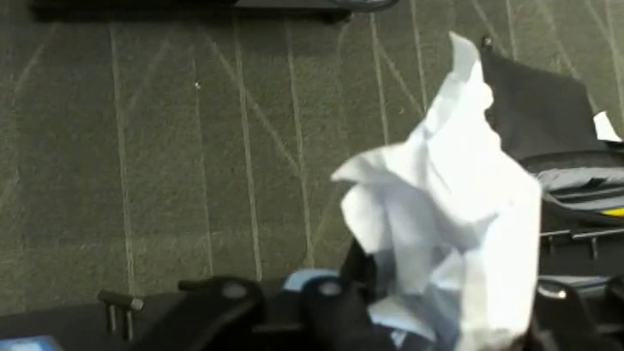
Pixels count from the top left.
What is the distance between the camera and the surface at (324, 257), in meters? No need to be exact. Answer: Roughly 1.17 m.
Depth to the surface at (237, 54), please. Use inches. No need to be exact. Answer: That's 45 in.
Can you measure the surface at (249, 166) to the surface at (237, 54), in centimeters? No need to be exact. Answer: That's roughly 21 cm.
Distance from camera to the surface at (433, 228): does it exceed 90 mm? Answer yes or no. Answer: Yes.
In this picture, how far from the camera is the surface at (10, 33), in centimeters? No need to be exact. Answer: Estimated at 97 cm.
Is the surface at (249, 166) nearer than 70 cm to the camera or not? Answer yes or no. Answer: No.
